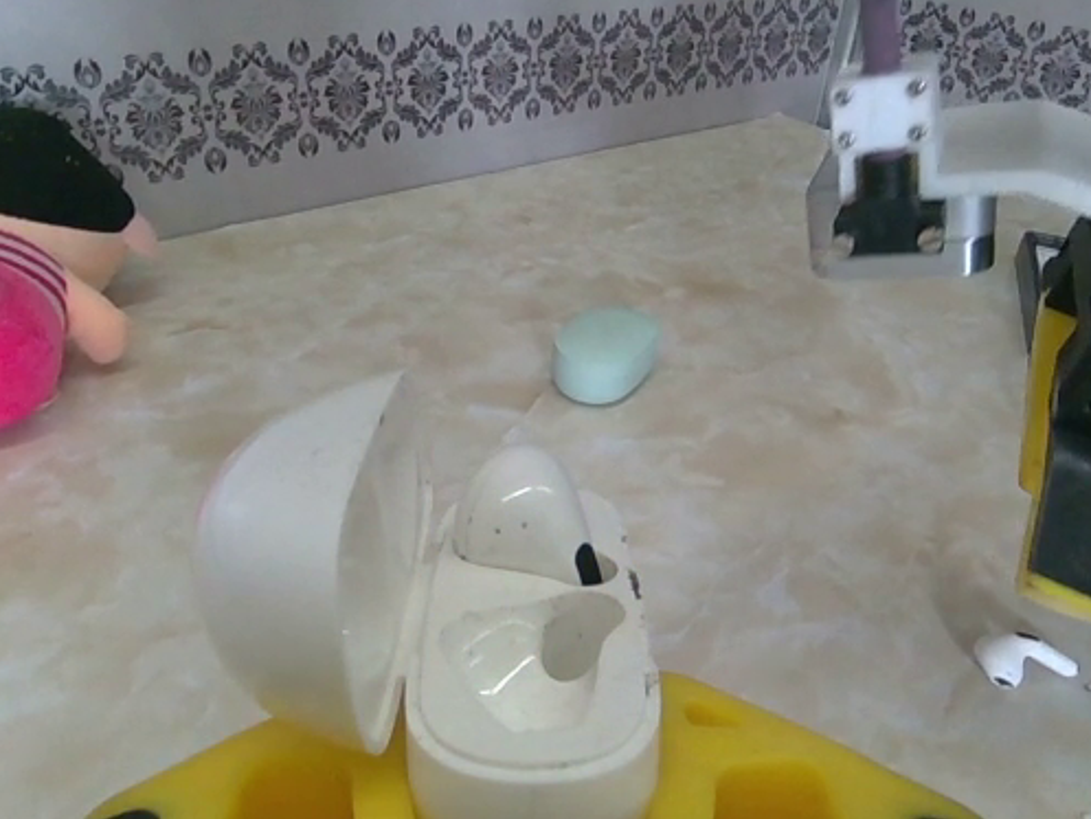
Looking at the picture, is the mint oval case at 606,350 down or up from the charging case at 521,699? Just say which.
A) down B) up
B
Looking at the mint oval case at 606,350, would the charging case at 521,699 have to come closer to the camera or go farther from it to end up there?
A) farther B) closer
A
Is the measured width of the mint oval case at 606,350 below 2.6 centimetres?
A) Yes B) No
B
